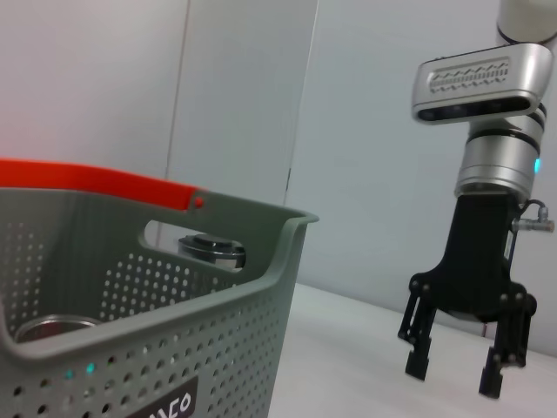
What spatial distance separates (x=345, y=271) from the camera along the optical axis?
957 millimetres

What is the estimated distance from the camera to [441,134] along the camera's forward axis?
0.88 meters

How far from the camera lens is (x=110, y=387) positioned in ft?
0.71

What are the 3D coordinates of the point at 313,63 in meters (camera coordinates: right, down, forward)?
(0.075, -0.275, 0.979)

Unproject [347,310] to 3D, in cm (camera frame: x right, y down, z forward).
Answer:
(12.1, 16.0, 86.5)

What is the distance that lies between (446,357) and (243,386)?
47.2 cm

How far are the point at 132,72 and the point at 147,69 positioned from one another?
25 millimetres

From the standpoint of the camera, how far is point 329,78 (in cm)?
96.6

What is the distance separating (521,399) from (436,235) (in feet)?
1.05

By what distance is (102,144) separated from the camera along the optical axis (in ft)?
1.82

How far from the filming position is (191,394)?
0.27m

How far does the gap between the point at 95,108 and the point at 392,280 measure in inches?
23.05

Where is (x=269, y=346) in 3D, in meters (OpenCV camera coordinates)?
(-0.003, 0.091, 0.359)

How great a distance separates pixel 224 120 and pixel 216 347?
52.3 centimetres

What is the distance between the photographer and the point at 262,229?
42.3 cm

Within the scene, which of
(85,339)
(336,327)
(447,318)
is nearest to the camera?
(85,339)

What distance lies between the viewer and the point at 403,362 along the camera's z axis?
0.67 metres

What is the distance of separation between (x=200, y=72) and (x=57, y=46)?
23.0 centimetres

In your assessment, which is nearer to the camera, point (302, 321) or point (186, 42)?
point (186, 42)

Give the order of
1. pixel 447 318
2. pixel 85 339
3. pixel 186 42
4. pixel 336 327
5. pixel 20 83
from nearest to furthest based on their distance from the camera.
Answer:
1. pixel 85 339
2. pixel 20 83
3. pixel 186 42
4. pixel 336 327
5. pixel 447 318

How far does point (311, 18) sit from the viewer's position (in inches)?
38.00

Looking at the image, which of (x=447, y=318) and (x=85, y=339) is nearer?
(x=85, y=339)

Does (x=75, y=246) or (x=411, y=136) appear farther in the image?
(x=411, y=136)
